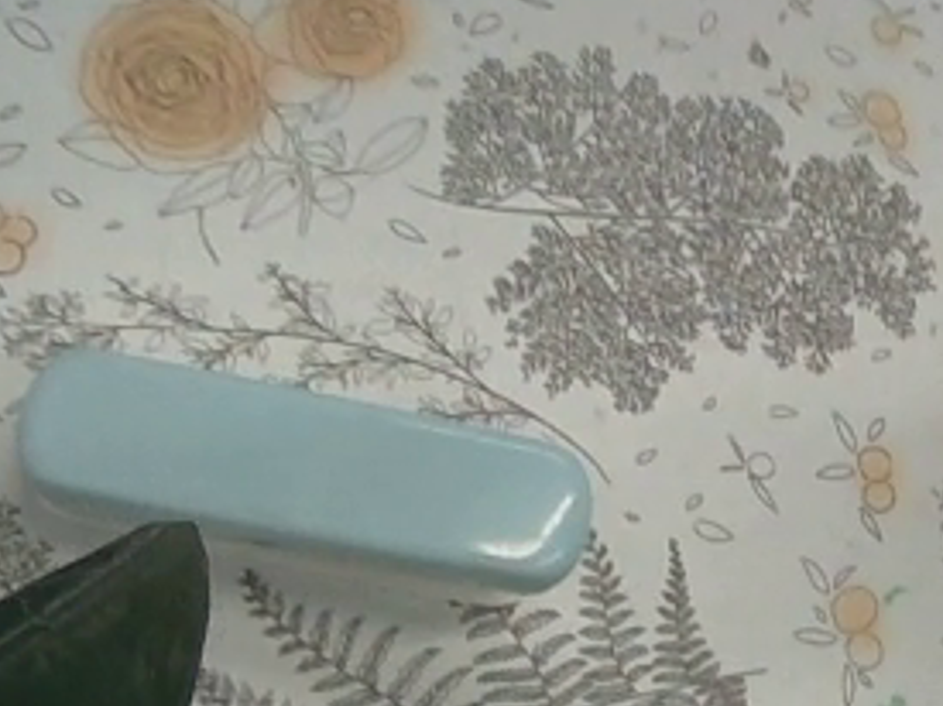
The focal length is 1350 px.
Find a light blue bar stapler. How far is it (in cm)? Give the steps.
Location: (330, 478)
Edge pixels: (23, 414), (586, 534)
Size in pixels = √((586 − 23)² + (534 − 414)²) = 576 px
Physical size ≈ 10.2 cm
Depth = focal length × physical size ÷ size in pixels = 1350 × 10.2 ÷ 576 = 23.9 cm
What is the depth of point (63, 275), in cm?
27.6
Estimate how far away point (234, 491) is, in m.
0.238
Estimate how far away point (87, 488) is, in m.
0.233
